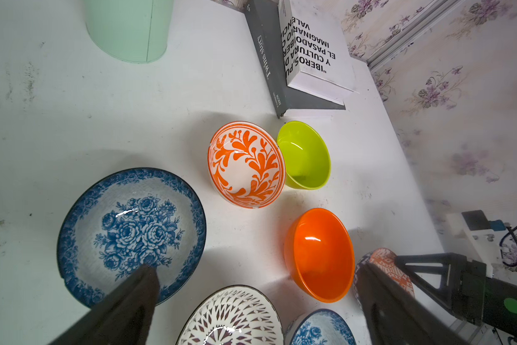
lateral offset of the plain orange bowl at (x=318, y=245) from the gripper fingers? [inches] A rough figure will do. My estimate is 4 in right.
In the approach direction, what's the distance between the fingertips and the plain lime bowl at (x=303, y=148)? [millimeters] Close to 292 mm.
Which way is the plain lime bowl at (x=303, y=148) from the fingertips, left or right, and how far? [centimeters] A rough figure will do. That's 8 cm right.
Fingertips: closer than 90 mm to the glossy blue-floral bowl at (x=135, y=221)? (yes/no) no
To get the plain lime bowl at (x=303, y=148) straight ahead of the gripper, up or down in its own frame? To aim directly at the plain lime bowl at (x=303, y=148), the end effector must shift, in its own frame, down.
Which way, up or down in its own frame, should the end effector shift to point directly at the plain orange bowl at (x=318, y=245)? For pointing at the plain orange bowl at (x=318, y=245), the required vertical shift in gripper coordinates is down.
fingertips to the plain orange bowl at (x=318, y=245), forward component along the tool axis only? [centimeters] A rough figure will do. Roughly 17 cm ahead of the tips.
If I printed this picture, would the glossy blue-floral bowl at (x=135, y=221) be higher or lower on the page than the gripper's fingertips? The glossy blue-floral bowl at (x=135, y=221) is higher in the picture.
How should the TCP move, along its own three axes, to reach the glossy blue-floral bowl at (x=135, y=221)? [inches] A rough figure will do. It's 5 in left, 3 in down and 5 in forward.
